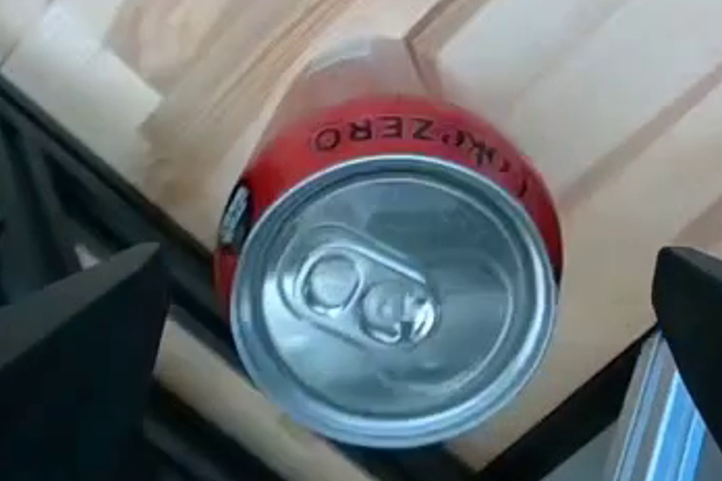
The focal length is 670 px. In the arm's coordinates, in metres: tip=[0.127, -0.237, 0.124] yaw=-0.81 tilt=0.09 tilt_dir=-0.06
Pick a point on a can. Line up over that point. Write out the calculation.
Can: pixel (391, 251)
Going straight down, the gripper lands at: (408, 261)
Offset right in the picture ~ -0.003 m
Offset up in the picture ~ 0.001 m
Picture right, in the arm's axes = (cos(yaw), sin(yaw)) = (cos(-0.81), sin(-0.81)) = (0.689, -0.724)
Picture up, in the arm's axes = (-sin(yaw), cos(yaw)) = (0.724, 0.689)
Move = offset right * picture right + offset up * picture up = -0.003 * (0.689, -0.724) + 0.001 * (0.724, 0.689) = (-0.001, 0.003) m
New position = tip + move = (0.127, -0.237) + (-0.001, 0.003) = (0.126, -0.234) m
Length of the move = sqrt((-0.001)**2 + 0.003**2) = 0.003 m
Lined up already (within 0.02 m)? 0.003 < 0.02, so yes
